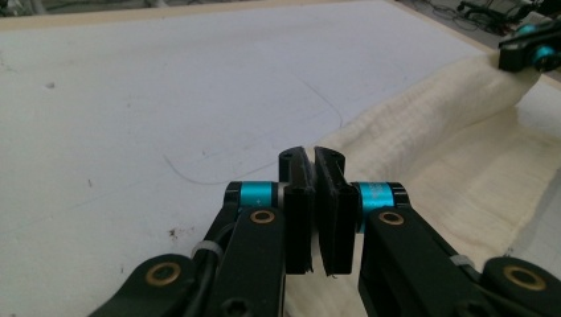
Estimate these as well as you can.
**From the camera's point of view, is the spot at (259,56) more than 10 centimetres away?**
Yep

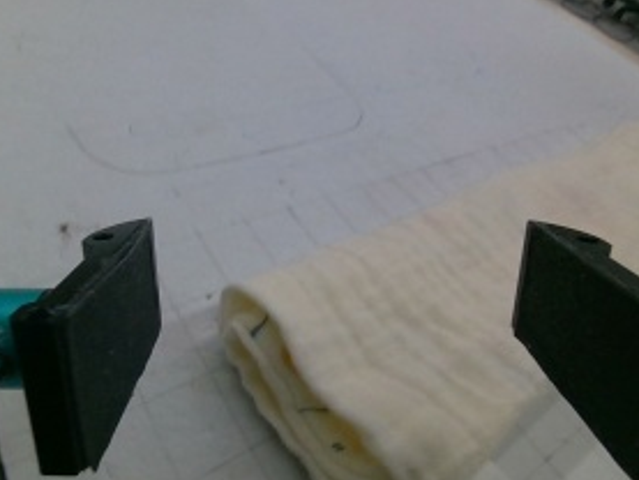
**From the camera's point of view, is the spot at (128,116) more than 9.1 centimetres away?**
Yep

